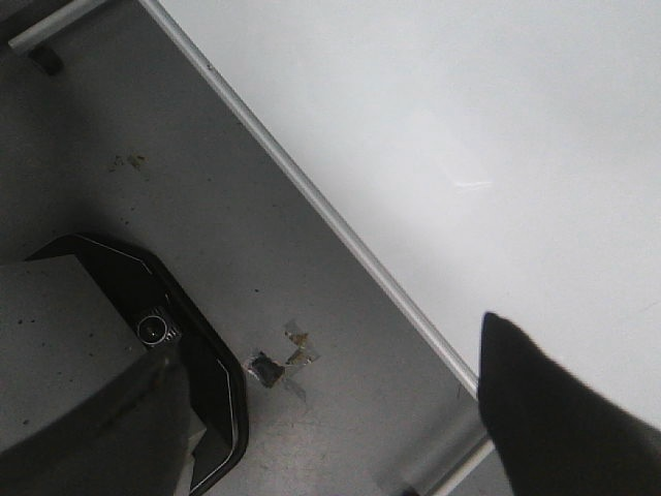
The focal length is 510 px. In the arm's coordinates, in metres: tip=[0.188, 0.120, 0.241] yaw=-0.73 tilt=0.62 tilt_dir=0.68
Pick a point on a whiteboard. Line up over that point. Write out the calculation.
Whiteboard: pixel (465, 124)
Going straight down, the gripper lands at: (282, 371)
Gap right in the picture ≈ 0.104 m
Gap up in the picture ≈ 0.151 m
Picture right, in the arm's axes = (cos(yaw), sin(yaw)) = (cos(-0.73), sin(-0.73)) = (0.745, -0.667)
Picture up, in the arm's axes = (-sin(yaw), cos(yaw)) = (0.667, 0.745)
Move = gap right * picture right + gap up * picture up = 0.104 * (0.745, -0.667) + 0.151 * (0.667, 0.745) = (0.178, 0.043) m
Goal = tip + move = (0.188, 0.120) + (0.178, 0.043) = (0.366, 0.163) m
Length of the move = sqrt(0.178^2 + 0.043^2) = 0.183 m
Lined up before moving (within 0.02 m)? 0.183 >= 0.02, so no
